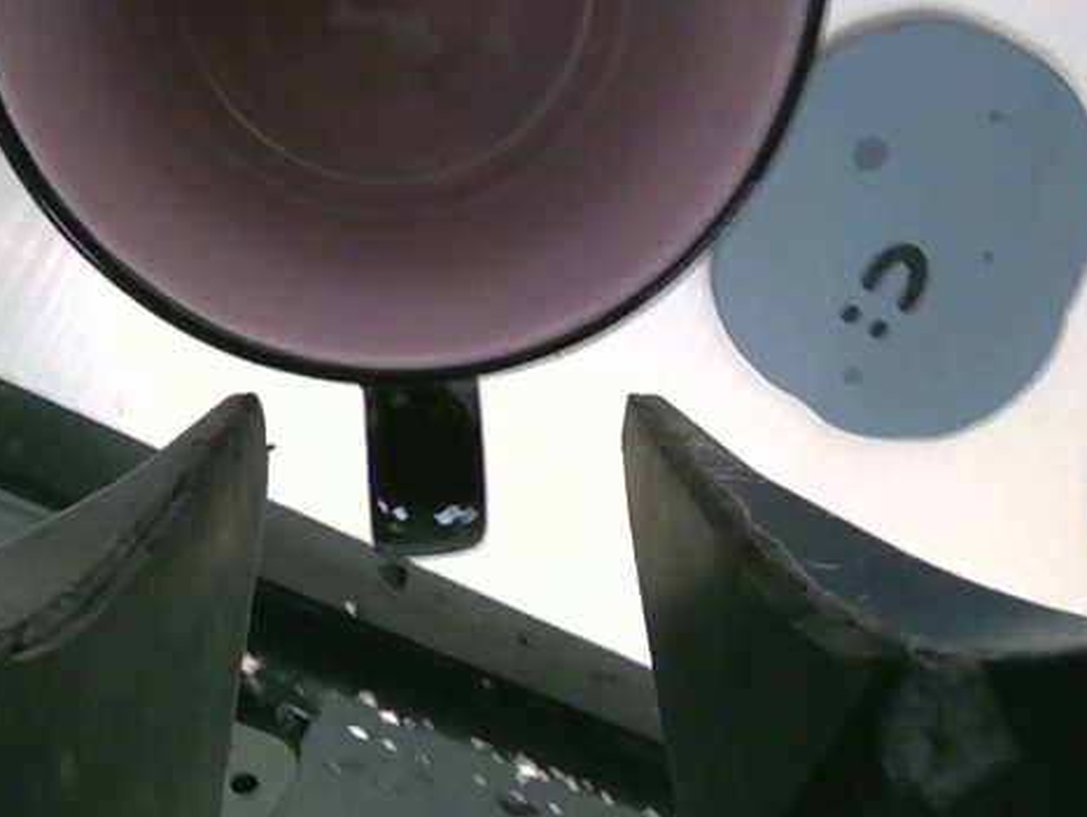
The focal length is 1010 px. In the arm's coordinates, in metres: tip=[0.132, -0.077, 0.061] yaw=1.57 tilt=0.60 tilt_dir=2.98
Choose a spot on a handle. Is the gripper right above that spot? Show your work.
Handle: at (421, 414)
Spot straight below the gripper: (446, 418)
Gap right in the image ≈ -0.005 m
Gap up in the image ≈ 0.010 m
Image right, in the arm's axes = (cos(yaw), sin(yaw)) = (cos(1.57), sin(1.57)) = (0.001, 1.000)
Image up, in the arm's axes = (-sin(yaw), cos(yaw)) = (-1.000, 0.001)
Move = gap right × image right + gap up × image up = -0.005 × (0.001, 1.000) + 0.010 × (-1.000, 0.001) = (-0.010, -0.005) m
New position = tip + move = (0.132, -0.077) + (-0.010, -0.005) = (0.122, -0.082) m
Distance to move = √((-0.010)² + (-0.005)²) = 0.011 m
Lined up (within 0.02 m)? 0.011 < 0.02, so yes
